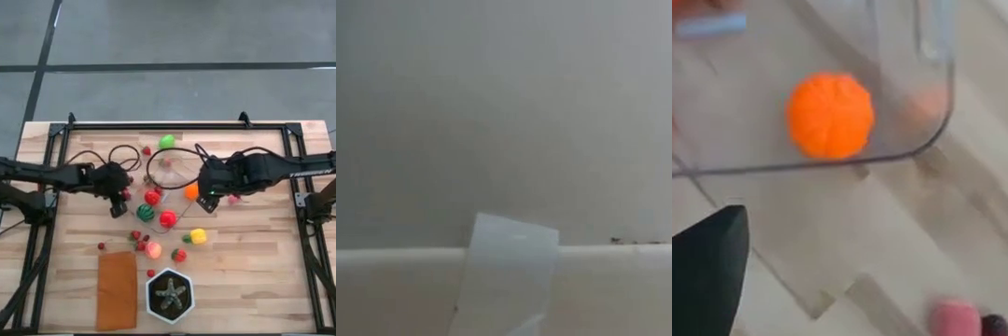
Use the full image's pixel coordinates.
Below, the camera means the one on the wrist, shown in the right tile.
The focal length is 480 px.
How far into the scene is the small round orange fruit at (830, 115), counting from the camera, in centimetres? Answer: 27.2
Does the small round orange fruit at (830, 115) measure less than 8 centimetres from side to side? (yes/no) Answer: yes
